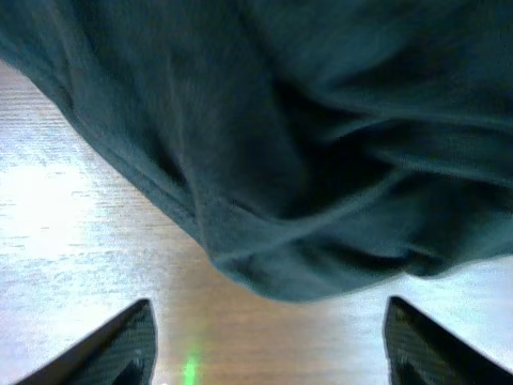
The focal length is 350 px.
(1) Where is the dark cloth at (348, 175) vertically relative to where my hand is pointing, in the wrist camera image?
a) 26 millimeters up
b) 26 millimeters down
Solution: a)
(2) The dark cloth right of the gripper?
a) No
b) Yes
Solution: b)
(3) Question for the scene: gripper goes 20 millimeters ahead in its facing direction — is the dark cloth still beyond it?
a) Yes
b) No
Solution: a)
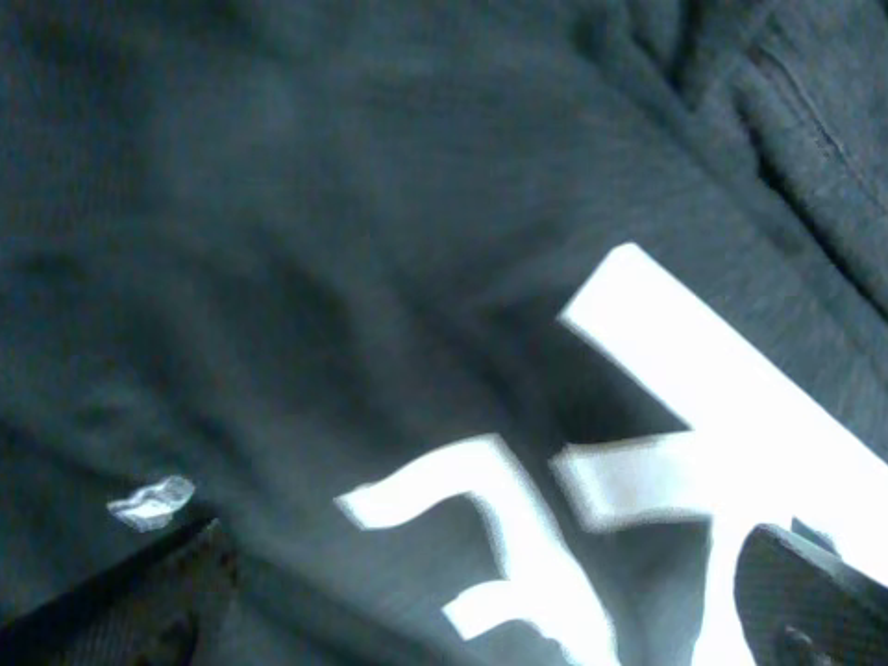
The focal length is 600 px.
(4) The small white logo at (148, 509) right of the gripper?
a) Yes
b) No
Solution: b)
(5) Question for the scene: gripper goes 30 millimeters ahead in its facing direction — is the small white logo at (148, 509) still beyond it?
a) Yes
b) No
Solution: a)
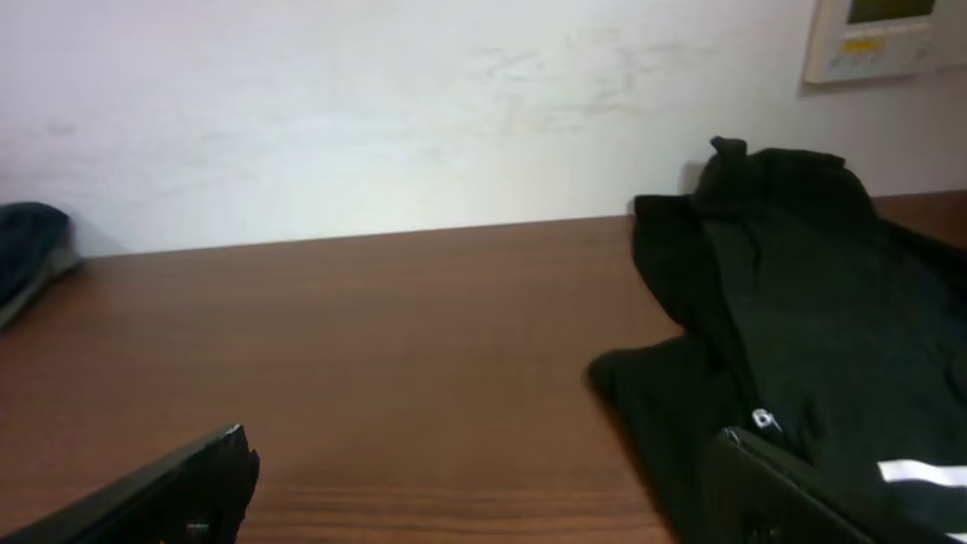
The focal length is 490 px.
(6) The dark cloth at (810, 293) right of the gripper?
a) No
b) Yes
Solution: b)
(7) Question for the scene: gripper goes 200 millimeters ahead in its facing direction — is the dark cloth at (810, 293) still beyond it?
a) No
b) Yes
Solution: b)
